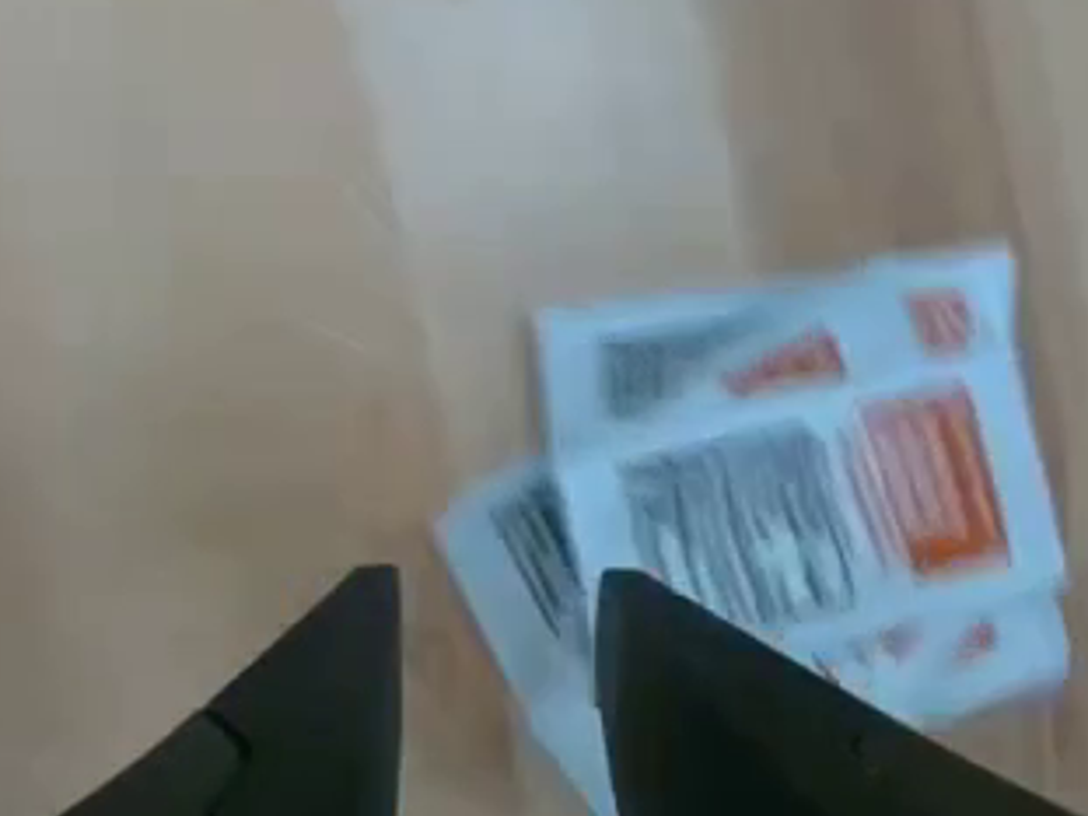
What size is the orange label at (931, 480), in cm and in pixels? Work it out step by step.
Real size ≈ 2.4 cm
Edge pixels: (916, 402), (950, 573)
Size in the image = √((950 - 916)² + (573 - 402)²) = 174 px
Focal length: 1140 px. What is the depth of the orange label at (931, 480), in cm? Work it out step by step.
Distance from the camera = focal length · real size / size in the image = 1140 · 2.4 / 174 = 15.7 cm
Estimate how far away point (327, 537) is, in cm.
14.4
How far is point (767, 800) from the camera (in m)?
0.07
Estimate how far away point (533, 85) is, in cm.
14.4
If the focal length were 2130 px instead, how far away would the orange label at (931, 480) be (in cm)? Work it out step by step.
Distance from the camera = focal length · real size / size in the image = 2130 · 2.4 / 174 = 29.4 cm
